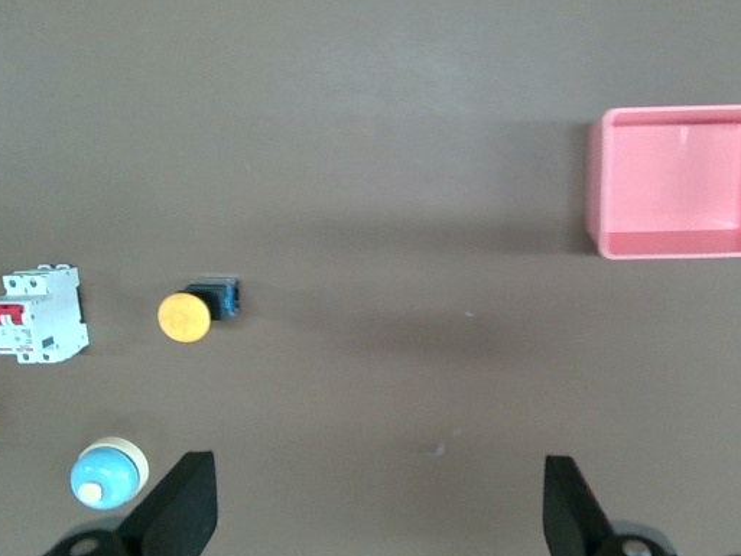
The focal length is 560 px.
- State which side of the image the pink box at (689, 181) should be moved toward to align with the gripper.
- left
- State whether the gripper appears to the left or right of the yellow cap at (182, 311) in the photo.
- right
